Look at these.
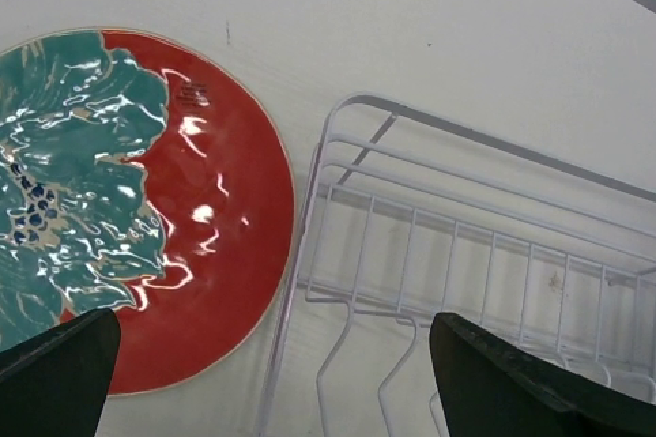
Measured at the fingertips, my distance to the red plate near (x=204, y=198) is 18.8 cm.
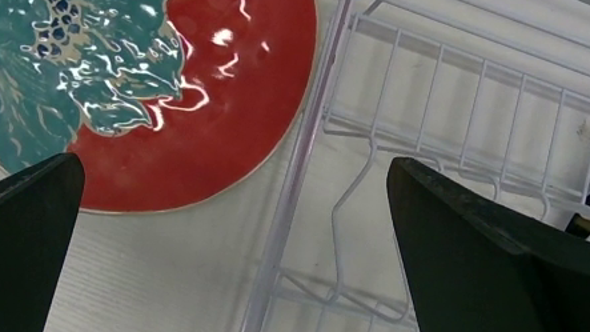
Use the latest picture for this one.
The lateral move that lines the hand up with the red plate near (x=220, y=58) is 1.5 cm to the left.
